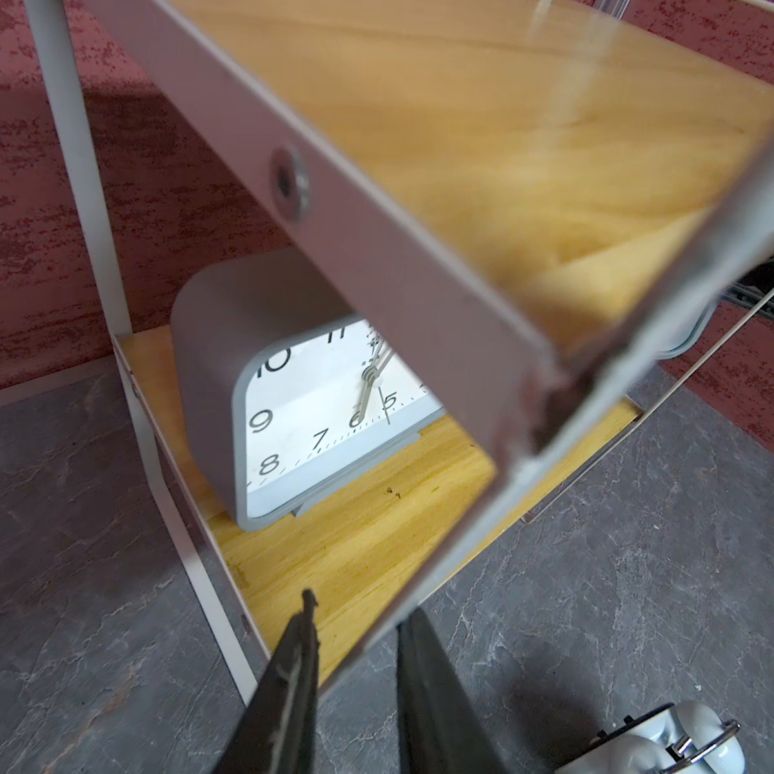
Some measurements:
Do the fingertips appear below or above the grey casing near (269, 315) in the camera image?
below
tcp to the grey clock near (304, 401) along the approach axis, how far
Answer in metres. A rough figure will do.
approximately 0.08 metres
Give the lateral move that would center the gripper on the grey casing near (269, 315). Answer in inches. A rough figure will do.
left by 1 inch
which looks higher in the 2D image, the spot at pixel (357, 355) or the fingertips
the spot at pixel (357, 355)
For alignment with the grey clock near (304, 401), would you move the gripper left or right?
left
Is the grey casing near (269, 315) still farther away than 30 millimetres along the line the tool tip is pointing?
yes
